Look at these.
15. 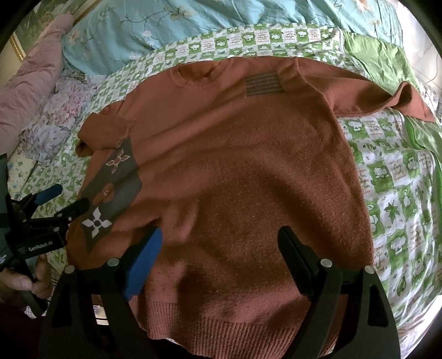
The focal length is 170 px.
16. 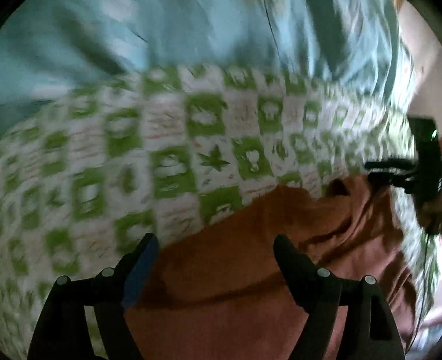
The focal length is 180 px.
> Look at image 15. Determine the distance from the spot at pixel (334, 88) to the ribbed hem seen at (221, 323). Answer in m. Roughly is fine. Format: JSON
{"result_m": 0.37}
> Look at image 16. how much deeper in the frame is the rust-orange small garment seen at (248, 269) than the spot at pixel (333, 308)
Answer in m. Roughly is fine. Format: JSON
{"result_m": 0.10}
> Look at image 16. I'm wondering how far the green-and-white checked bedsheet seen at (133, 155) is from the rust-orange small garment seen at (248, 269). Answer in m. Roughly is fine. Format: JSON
{"result_m": 0.14}
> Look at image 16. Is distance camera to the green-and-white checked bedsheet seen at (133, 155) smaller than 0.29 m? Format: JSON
{"result": true}
